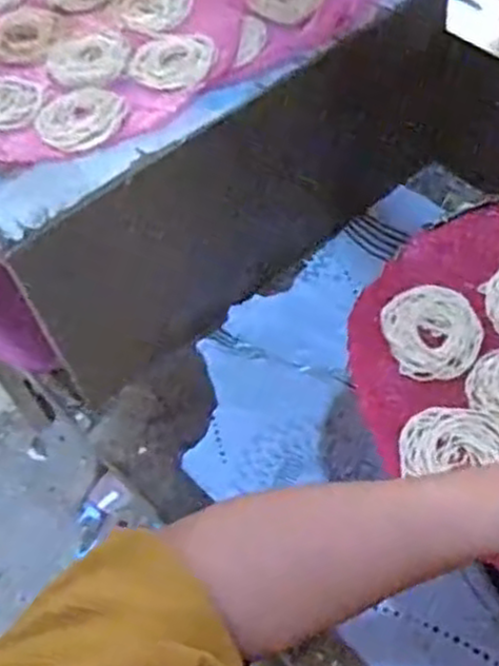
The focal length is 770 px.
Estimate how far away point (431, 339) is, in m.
0.570
